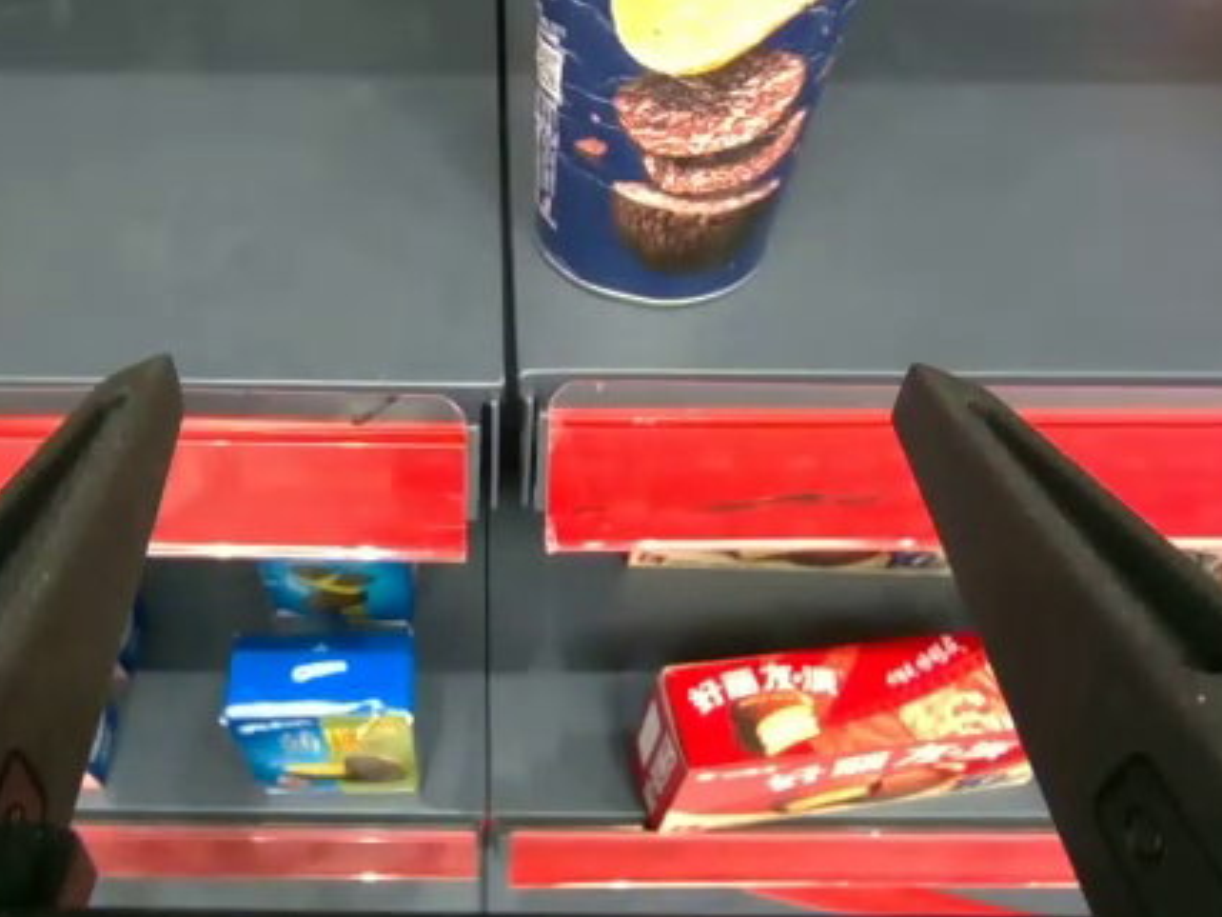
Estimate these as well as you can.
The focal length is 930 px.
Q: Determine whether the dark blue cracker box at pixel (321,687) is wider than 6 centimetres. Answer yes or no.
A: Yes
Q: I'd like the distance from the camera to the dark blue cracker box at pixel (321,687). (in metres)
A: 0.481 metres
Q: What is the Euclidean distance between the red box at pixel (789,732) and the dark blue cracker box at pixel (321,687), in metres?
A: 0.249 metres
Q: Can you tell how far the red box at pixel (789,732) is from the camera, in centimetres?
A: 49.4 centimetres
